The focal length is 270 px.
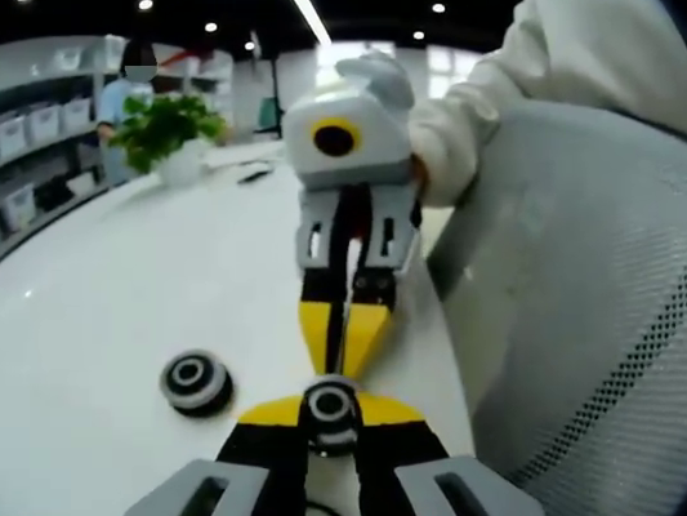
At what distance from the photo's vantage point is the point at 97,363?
0.139 metres

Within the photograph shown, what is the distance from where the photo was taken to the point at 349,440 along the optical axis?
0.104 m

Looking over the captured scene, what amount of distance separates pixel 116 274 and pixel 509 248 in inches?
16.43

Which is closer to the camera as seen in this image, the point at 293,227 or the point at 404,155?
the point at 404,155

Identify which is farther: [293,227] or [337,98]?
[293,227]

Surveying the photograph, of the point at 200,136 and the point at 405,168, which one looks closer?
the point at 405,168

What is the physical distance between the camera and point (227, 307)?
0.690 ft

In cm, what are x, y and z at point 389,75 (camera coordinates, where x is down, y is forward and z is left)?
(-10.4, 13.0, -2.8)

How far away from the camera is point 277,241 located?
0.315 m

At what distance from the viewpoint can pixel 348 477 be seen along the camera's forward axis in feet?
0.323

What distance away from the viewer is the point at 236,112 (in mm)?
3902

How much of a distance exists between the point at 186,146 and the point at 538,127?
0.795m

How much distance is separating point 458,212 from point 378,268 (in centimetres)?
15.5

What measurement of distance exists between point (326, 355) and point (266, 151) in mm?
1148

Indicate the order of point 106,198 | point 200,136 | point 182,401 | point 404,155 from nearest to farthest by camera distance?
point 182,401
point 404,155
point 200,136
point 106,198

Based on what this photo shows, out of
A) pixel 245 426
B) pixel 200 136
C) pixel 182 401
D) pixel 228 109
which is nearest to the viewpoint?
pixel 245 426

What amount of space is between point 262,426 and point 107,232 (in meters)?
0.556

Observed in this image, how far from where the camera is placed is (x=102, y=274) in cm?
25.6

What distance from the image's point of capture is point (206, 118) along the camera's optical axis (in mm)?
629

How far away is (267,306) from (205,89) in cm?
430.7

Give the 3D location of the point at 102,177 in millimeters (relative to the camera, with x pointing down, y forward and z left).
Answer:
(-789, 1732, 2218)

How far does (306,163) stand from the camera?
0.158m

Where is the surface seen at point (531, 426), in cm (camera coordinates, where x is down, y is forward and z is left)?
(9.0, 10.3, -10.7)
